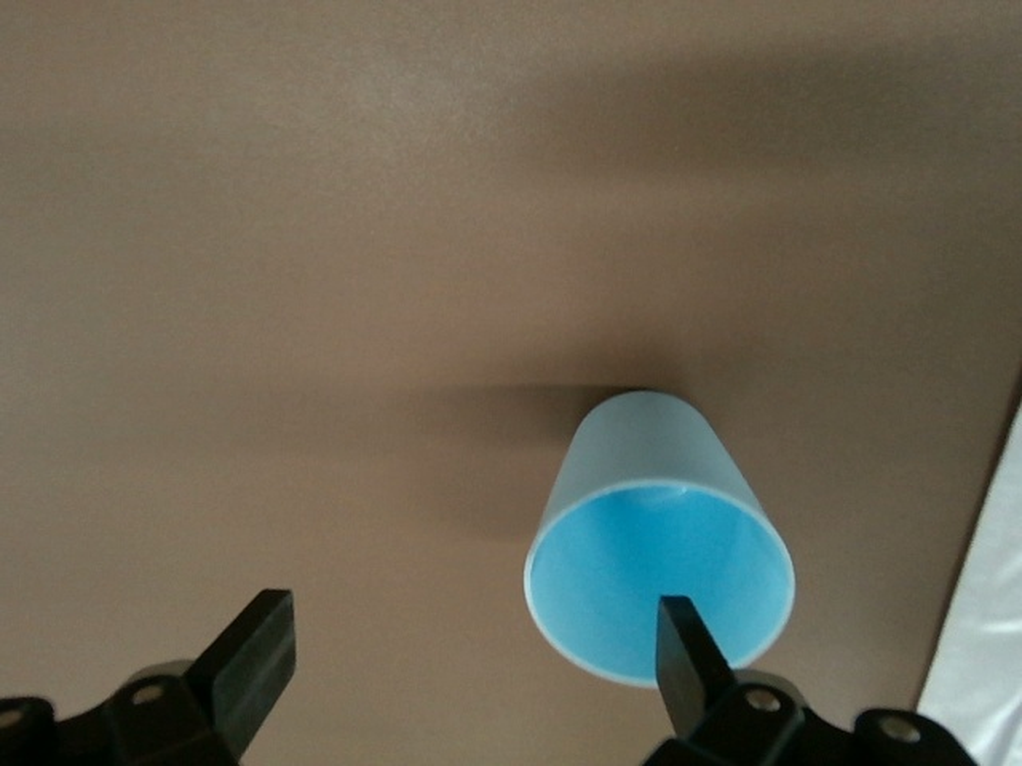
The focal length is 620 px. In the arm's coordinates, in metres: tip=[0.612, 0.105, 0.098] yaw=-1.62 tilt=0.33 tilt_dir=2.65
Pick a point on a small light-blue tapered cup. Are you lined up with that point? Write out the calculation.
Small light-blue tapered cup: at (650, 517)
Spot straight below the gripper: (526, 444)
Offset right in the image ≈ 0.052 m
Offset up in the image ≈ -0.028 m
Image right, in the arm's axes = (cos(yaw), sin(yaw)) = (cos(-1.62), sin(-1.62)) = (-0.049, -0.999)
Image up, in the arm's axes = (-sin(yaw), cos(yaw)) = (0.999, -0.049)
Move = offset right × image right + offset up × image up = 0.052 × (-0.049, -0.999) + (-0.028) × (0.999, -0.049) = (-0.031, -0.051) m
Goal = tip + move = (0.612, 0.105) + (-0.031, -0.051) = (0.581, 0.054) m
Distance to move = √((-0.031)² + (-0.051)²) = 0.060 m
Lined up (within 0.02 m)? 0.060 ≥ 0.02, so no
